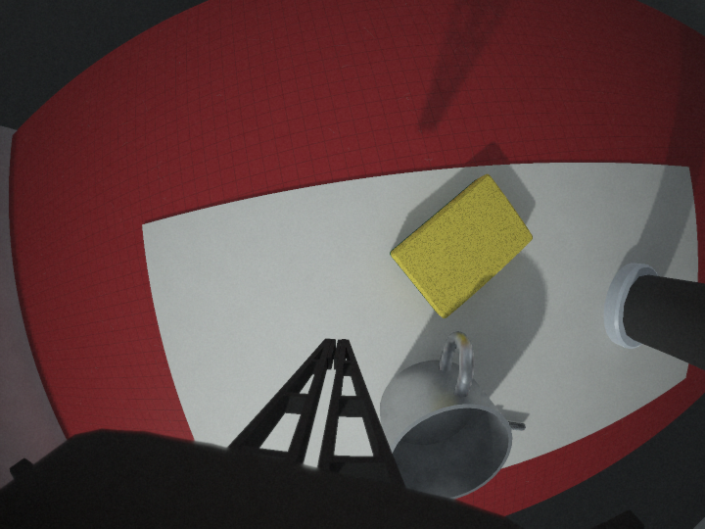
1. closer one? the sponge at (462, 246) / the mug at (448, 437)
the sponge
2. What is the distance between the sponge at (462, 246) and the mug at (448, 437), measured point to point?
17.7 centimeters
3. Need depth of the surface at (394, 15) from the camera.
22.4 centimeters
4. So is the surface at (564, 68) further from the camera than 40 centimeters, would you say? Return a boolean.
false
